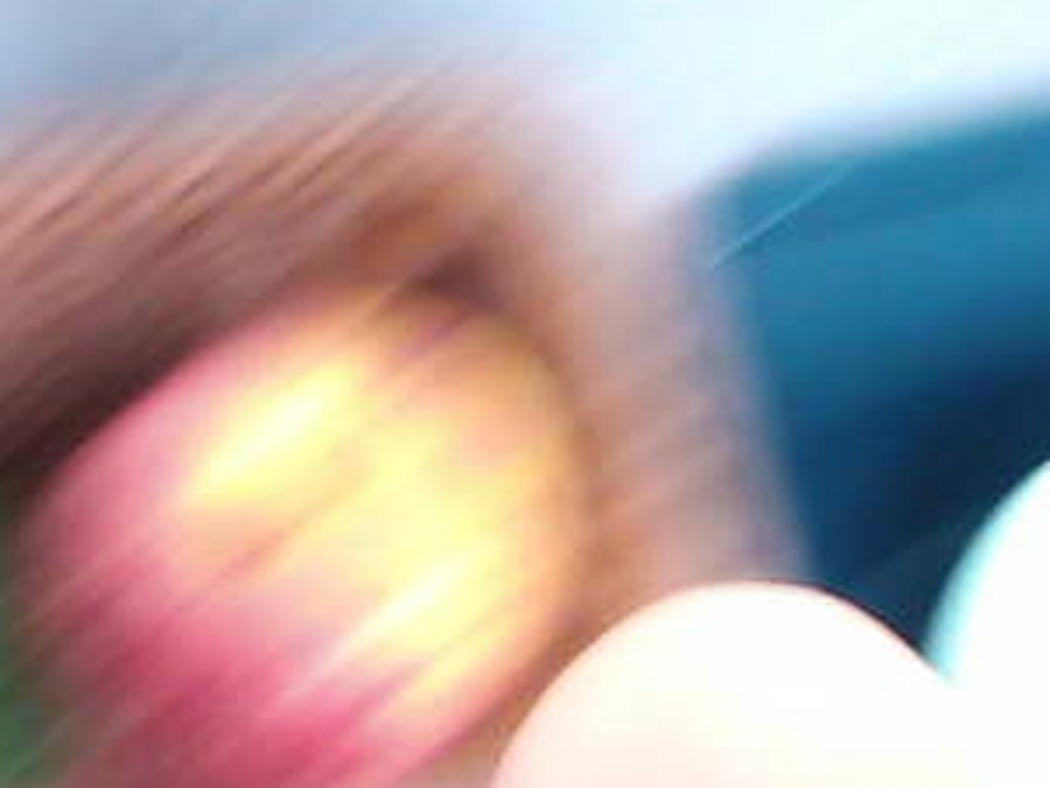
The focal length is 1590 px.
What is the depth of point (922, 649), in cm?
33.7
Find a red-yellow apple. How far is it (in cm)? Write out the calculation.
Position in the image: (306, 558)
Edges: (88, 723), (550, 376)
Size in the image = √((550 − 88)² + (723 − 376)²) = 578 px
True size ≈ 9.2 cm
Distance from the camera = focal length × true size / size in the image = 1590 × 9.2 / 578 = 25.3 cm
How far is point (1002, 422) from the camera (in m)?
0.352
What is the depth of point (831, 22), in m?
0.368
